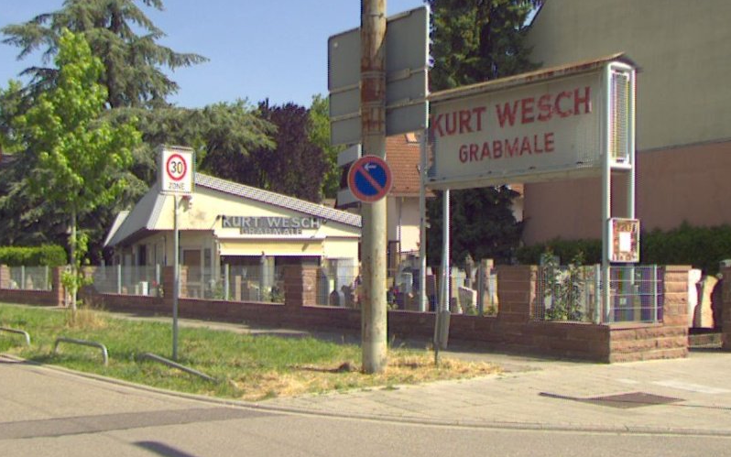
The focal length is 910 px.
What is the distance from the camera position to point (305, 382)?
10.7m

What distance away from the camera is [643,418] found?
9161 millimetres

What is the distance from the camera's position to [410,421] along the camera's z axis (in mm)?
8834

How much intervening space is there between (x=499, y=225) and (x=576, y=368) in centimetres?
2170

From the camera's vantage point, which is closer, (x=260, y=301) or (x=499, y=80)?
(x=499, y=80)

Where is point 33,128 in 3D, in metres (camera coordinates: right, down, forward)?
(-6.86, -1.99, 18.16)

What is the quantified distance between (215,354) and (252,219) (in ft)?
50.4

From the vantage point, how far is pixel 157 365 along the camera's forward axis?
11.8m

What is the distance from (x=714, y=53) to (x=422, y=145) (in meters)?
15.7

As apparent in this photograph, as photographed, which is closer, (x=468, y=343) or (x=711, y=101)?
(x=468, y=343)

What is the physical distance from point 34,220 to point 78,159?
148ft

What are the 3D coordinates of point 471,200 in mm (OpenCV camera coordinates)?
(3802, -1000, 34776)

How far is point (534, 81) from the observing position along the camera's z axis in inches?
643

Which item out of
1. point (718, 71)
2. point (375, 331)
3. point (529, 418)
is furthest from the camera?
point (718, 71)

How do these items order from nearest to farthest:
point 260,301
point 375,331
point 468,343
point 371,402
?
point 371,402
point 468,343
point 375,331
point 260,301

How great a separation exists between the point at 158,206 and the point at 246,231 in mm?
2842

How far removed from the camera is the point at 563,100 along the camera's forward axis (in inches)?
627

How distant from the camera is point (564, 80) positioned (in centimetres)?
1596

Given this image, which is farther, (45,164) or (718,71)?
(718,71)

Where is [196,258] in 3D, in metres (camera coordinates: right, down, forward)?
(-5.49, 0.94, 28.84)

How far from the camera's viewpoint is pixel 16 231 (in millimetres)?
59693

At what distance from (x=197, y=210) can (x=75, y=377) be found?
17.0m

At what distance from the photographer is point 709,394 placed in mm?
11258
